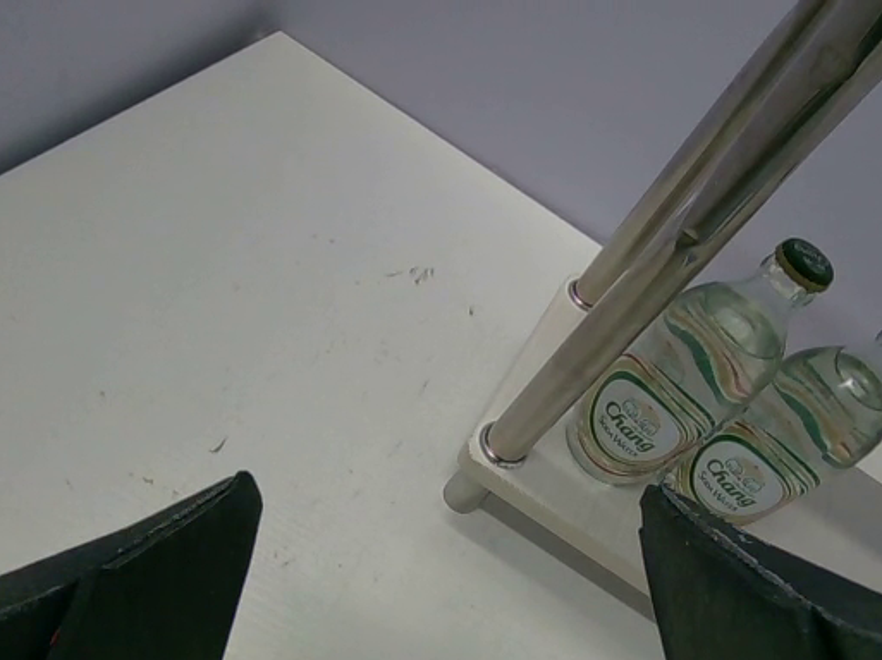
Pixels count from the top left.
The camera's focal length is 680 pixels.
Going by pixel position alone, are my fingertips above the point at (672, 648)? yes
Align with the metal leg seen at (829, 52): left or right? right
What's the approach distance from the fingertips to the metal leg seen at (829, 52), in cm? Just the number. 12.8
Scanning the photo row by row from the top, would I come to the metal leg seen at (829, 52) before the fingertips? yes
